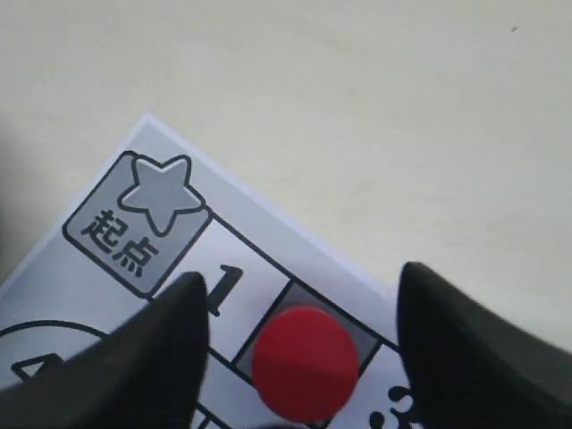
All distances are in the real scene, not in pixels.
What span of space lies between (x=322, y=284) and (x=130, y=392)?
0.438 feet

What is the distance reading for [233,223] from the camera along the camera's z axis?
202 millimetres

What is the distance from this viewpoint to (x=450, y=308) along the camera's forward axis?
0.089 metres

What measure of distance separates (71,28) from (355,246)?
17.6 centimetres

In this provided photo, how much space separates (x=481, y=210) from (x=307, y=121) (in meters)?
0.089

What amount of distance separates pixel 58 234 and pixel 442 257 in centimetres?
17.4

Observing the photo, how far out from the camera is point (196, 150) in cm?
20.8

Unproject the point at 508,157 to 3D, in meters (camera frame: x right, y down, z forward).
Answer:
(0.102, -0.018, 0.204)

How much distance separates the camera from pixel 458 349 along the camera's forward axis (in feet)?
0.272

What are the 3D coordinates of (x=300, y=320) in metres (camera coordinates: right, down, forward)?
(0.005, 0.040, 0.141)

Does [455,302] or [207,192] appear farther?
[207,192]

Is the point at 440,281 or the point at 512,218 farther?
the point at 512,218

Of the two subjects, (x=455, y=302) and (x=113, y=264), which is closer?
(x=455, y=302)

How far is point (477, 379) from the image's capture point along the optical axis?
0.244 feet

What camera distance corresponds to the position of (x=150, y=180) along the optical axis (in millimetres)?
206

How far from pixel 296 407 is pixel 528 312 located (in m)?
0.117

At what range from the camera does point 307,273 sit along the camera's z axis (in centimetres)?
19.7

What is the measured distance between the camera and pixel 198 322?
110 mm

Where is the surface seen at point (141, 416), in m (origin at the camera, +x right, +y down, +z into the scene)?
(-0.024, 0.036, 0.073)

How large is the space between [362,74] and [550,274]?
0.123 metres

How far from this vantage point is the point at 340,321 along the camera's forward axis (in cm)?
19.3
